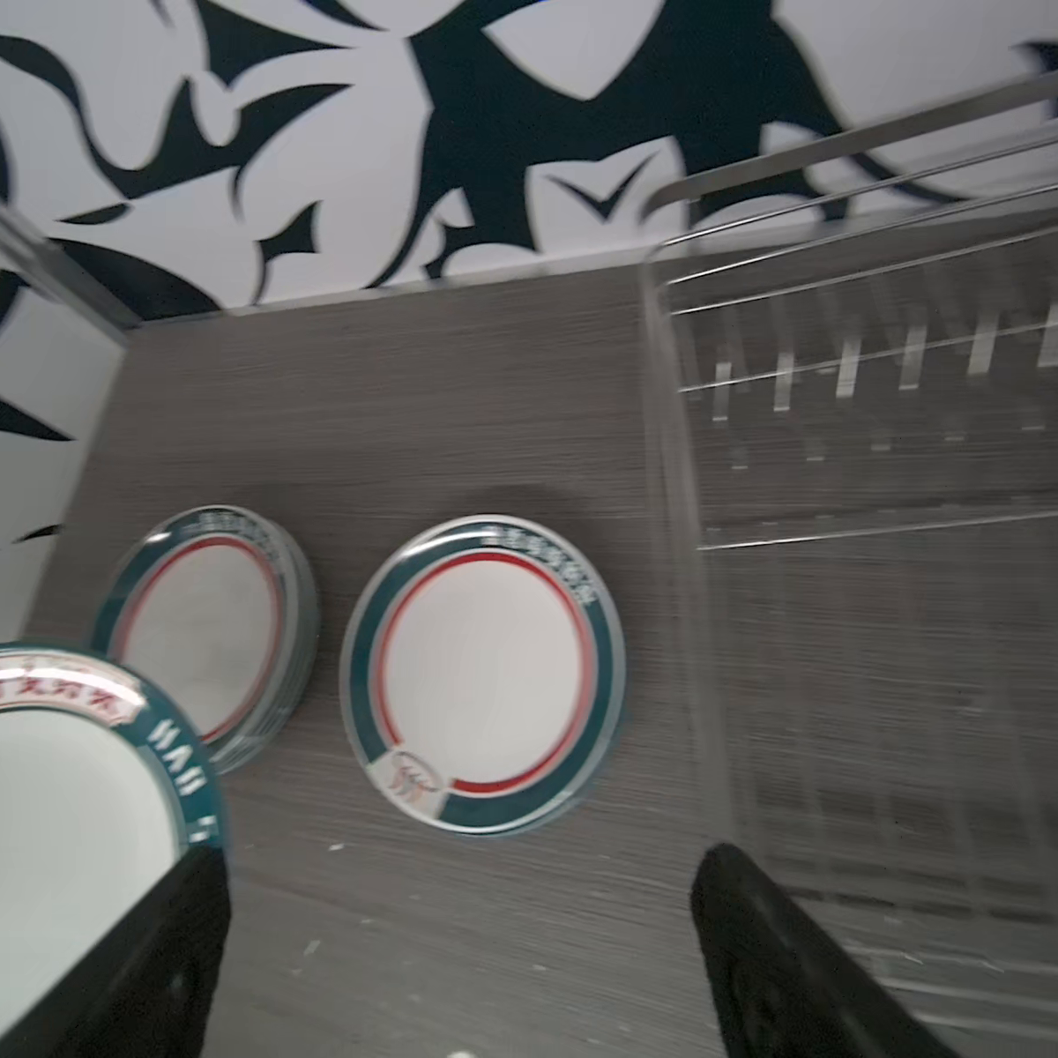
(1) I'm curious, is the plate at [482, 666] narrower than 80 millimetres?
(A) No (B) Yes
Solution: (A)
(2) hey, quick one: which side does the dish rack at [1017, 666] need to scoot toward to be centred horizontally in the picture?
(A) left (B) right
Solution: (A)
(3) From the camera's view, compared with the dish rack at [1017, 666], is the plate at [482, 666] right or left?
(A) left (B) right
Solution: (A)
